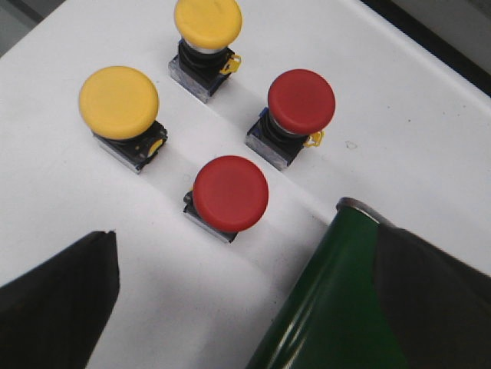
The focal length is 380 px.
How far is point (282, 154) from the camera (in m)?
0.248
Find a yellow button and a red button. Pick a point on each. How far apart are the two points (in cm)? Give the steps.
Yellow button: at (118, 101), depth ≈ 18.7 cm
Red button: at (231, 192), depth ≈ 18.6 cm
Offset across the image ≈ 7.2 cm
Depth offset = 18.7 - 18.6 = 0.1 cm
Total distance = √(offset across the image² + depth offset²) = √(7.2² + 0.1²) = 7.2 cm
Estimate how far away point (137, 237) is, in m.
0.243
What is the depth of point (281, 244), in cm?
25.9
